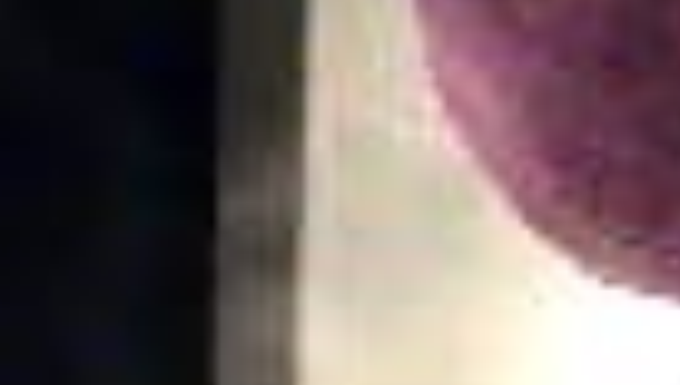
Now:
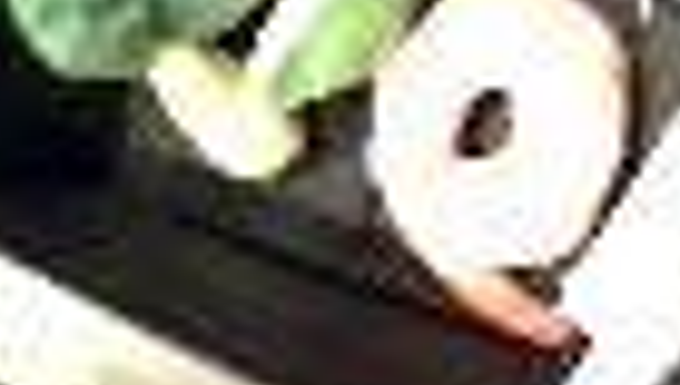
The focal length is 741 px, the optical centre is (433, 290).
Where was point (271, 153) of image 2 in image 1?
out of view
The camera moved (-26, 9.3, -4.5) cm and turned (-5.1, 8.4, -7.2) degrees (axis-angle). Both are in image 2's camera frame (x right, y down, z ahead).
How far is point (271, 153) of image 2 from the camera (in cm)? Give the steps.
Same point in image 1: out of view, so can't triangulate
Estimated depth ≈ 33.9 cm
